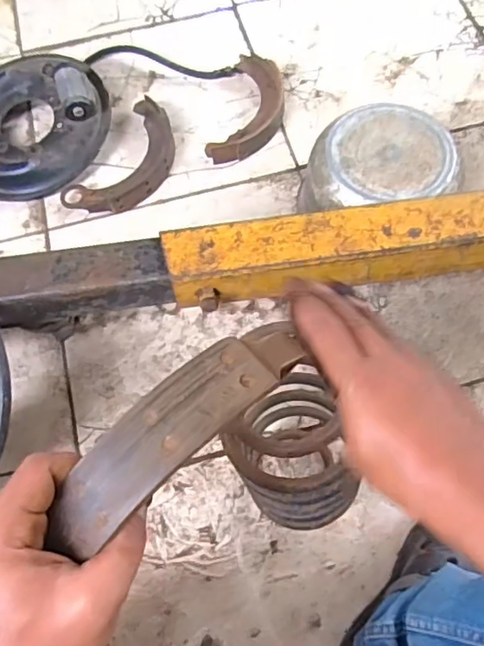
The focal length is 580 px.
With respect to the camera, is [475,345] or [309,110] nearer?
[475,345]

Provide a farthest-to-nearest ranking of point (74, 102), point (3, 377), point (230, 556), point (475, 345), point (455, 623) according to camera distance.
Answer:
point (74, 102)
point (475, 345)
point (230, 556)
point (3, 377)
point (455, 623)

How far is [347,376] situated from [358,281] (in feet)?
1.282

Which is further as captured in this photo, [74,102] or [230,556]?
[74,102]

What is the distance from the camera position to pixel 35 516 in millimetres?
273

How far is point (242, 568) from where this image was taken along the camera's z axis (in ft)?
2.223

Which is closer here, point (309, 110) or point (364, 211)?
point (364, 211)

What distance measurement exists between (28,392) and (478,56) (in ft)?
2.964

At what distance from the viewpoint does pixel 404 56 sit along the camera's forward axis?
3.242ft

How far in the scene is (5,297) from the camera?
658 mm

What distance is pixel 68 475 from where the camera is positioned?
286mm

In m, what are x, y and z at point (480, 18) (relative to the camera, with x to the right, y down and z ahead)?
(0.423, -0.539, 1.014)

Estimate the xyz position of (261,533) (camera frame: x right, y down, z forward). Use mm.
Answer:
(23, 252, 694)

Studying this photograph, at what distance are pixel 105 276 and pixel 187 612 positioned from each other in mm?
395

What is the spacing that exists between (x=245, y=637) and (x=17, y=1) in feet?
3.729

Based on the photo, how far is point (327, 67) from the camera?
3.219ft

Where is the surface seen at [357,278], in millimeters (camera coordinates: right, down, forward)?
(137, -53, 684)

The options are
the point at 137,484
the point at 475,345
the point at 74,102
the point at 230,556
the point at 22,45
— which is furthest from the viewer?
the point at 22,45

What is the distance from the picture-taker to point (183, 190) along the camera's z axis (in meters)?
0.898

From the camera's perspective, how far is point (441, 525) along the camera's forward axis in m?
0.283

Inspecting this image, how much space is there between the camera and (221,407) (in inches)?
11.10

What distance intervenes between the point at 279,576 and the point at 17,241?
609 millimetres

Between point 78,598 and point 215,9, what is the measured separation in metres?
1.073
